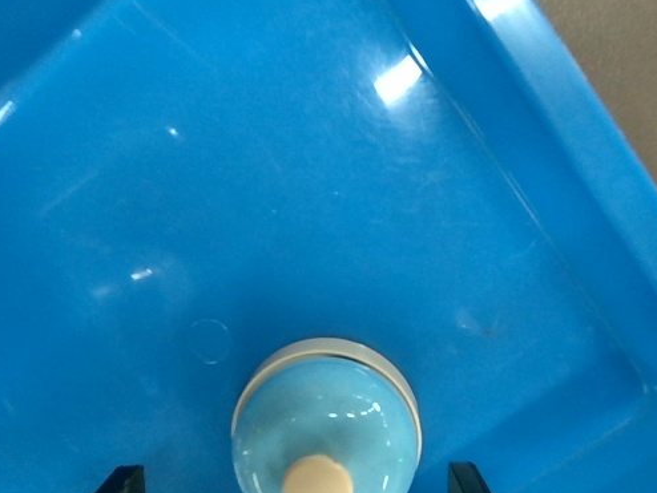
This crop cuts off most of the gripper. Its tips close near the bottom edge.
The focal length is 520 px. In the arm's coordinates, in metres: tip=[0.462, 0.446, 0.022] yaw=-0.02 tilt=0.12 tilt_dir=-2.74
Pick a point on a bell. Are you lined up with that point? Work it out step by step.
Bell: pixel (325, 440)
Spot straight below the gripper: (296, 473)
Error right in the picture ≈ 0.012 m
Error up in the picture ≈ 0.022 m
Picture right, in the arm's axes = (cos(yaw), sin(yaw)) = (cos(-0.02), sin(-0.02)) = (1.000, -0.020)
Picture up, in the arm's axes = (-sin(yaw), cos(yaw)) = (0.020, 1.000)
Move = error right * picture right + error up * picture up = 0.012 * (1.000, -0.020) + 0.022 * (0.020, 1.000) = (0.012, 0.022) m
New position = tip + move = (0.462, 0.446) + (0.012, 0.022) = (0.474, 0.468) m
Distance to move = sqrt(0.012^2 + 0.022^2) = 0.025 m
Lined up (within 0.02 m)? 0.025 >= 0.02, so no
